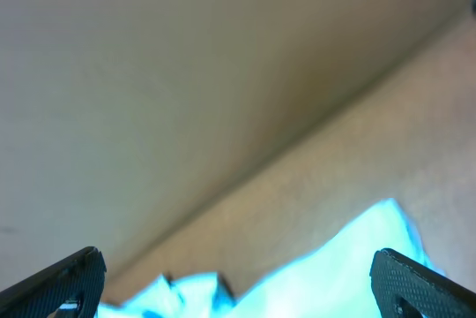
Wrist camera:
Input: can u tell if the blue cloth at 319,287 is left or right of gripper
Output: It's right for the blue cloth at 319,287.
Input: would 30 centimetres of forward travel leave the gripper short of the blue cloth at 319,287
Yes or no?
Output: No
